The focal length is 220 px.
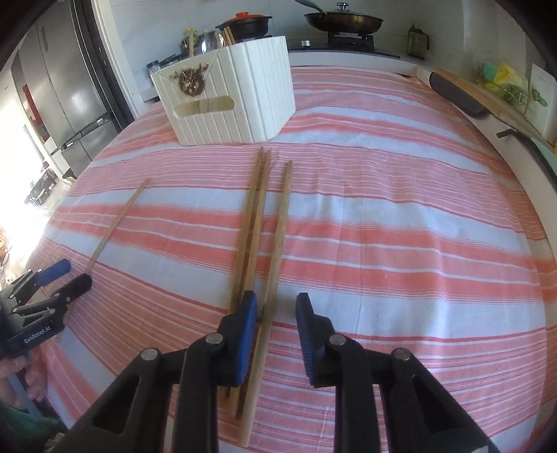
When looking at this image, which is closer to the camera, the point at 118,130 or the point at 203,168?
the point at 203,168

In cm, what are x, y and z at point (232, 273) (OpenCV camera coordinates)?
(-3.2, 3.2, 14.4)

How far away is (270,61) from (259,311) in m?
0.245

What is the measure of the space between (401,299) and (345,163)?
0.139 metres

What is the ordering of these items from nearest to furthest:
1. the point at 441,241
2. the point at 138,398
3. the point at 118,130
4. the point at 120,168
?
the point at 138,398 → the point at 441,241 → the point at 120,168 → the point at 118,130

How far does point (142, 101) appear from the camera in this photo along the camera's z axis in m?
0.667

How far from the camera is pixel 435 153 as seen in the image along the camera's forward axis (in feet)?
0.658

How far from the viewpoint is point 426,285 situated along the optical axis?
0.116m

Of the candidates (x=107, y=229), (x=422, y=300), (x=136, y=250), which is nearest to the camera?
(x=422, y=300)

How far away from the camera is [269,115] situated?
0.741 feet

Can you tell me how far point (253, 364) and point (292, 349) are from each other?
0.024 metres

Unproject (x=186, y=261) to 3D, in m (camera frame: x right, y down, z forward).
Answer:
(-0.071, 0.027, 0.155)

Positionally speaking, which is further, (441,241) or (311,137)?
(311,137)

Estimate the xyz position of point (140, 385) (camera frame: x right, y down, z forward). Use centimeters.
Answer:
(-4.4, 4.9, 4.3)

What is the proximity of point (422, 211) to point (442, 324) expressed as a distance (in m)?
0.094

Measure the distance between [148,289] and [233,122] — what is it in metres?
0.197

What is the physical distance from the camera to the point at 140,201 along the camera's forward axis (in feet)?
0.709

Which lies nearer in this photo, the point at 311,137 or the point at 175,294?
the point at 175,294

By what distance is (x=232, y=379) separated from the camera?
60mm

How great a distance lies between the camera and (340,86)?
0.366 m

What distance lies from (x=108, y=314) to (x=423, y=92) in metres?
0.684

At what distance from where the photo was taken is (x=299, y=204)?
176 millimetres

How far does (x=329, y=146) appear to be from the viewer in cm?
22.3
